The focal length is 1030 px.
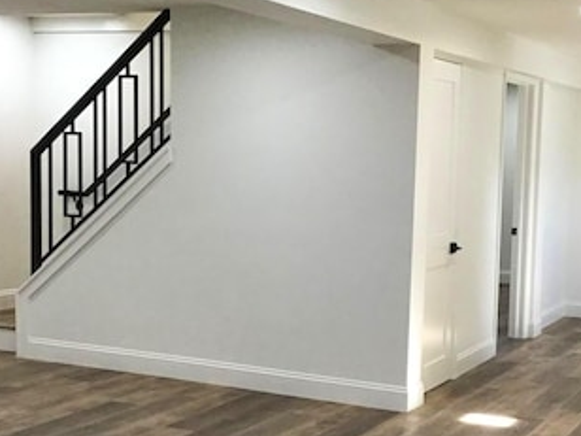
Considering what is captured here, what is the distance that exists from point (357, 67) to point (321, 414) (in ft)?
6.41

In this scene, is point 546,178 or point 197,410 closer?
point 197,410

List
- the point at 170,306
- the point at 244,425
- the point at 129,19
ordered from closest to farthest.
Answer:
the point at 244,425 → the point at 170,306 → the point at 129,19

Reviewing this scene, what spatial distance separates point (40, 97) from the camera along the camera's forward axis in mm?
8512

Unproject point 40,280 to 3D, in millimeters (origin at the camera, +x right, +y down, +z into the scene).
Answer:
(-1658, 418, 6922)

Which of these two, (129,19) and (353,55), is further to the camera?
(129,19)

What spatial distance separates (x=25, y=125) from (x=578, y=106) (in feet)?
15.5

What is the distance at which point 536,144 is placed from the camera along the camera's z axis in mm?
7990

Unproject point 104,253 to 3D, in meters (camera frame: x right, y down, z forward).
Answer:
(-1.19, 0.23, 6.67)

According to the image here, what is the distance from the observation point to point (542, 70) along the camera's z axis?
7633 mm

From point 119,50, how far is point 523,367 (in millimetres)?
3950

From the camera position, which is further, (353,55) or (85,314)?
(85,314)

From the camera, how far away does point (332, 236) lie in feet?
19.4

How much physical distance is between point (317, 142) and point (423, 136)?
0.61 metres

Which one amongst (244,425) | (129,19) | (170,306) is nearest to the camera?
(244,425)

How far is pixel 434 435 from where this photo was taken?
5.30 metres

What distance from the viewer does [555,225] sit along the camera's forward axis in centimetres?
873

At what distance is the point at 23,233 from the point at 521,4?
4.70m

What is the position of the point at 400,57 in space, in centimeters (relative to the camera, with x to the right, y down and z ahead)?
(61, -88, 565)

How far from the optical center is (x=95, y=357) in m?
6.78

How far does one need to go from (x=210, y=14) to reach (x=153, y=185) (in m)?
1.11

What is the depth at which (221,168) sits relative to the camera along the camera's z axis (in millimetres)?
6216

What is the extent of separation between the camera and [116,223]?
6604mm
